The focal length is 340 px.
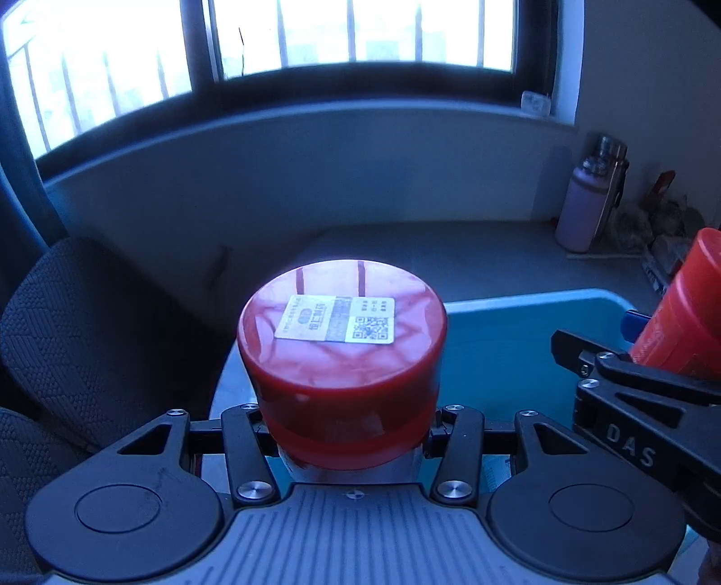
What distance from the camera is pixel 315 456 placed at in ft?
0.261

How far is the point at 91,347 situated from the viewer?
53.5 centimetres

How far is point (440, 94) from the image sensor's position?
1.923 feet

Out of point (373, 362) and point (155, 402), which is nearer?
point (373, 362)

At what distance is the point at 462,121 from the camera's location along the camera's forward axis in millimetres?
520

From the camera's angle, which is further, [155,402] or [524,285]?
[155,402]

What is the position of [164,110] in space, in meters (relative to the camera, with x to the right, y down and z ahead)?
(-0.404, -0.425, 0.539)

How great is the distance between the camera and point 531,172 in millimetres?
583

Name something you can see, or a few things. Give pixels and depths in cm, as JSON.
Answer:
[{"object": "white label", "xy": [335, 319], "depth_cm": 7.9}, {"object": "dark office chair", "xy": [90, 323], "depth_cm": 55.0}, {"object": "blue bin", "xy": [518, 342], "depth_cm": 26.6}]

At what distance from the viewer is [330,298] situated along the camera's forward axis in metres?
0.085

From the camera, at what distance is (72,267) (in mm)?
535

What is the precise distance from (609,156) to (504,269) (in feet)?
1.161

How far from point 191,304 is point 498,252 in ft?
2.373

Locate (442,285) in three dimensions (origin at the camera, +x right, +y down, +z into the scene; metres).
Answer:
(0.141, -0.043, 0.536)

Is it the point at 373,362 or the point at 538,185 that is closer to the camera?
the point at 373,362

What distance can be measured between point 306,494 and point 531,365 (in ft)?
0.921

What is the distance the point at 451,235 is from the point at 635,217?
493 mm

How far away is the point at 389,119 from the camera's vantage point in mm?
519
